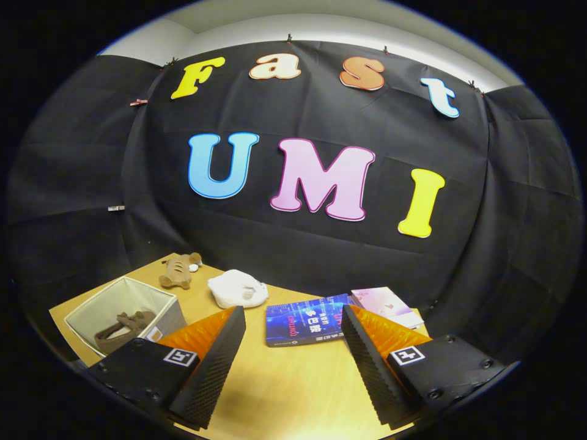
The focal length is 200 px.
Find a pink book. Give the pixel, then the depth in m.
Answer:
(386, 304), 0.536 m

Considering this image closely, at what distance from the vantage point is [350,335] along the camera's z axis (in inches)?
4.41

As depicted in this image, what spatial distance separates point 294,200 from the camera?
0.77 metres

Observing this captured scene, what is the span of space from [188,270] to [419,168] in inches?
40.97

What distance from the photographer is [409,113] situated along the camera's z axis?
614 millimetres

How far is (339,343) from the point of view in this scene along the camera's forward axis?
46.2 cm

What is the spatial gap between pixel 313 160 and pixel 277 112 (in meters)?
0.28

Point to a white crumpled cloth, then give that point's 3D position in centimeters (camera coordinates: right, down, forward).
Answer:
(236, 288), at (-17.3, 23.8, 56.1)

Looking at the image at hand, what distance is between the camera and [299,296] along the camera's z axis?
70.9cm

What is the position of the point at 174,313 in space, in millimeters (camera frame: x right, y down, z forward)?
(-270, 237, 346)

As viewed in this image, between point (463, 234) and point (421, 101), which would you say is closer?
point (421, 101)

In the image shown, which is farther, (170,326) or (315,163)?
(315,163)

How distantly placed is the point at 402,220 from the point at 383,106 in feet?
1.80

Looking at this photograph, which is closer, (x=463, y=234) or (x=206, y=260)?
(x=463, y=234)

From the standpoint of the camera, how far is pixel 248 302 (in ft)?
1.86

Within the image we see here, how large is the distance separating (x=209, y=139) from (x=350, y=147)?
59.3cm

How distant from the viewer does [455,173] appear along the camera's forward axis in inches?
24.87

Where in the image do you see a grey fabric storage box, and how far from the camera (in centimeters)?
(145, 299), 37.1 centimeters

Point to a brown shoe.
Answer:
(124, 326)

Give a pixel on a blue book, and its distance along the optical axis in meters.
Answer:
[307,321], 0.491 meters

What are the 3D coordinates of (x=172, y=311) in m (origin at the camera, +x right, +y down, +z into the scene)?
(-0.269, 0.226, 0.338)

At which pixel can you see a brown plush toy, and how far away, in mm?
(180, 271), 670 mm

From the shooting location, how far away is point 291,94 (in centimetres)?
67.6
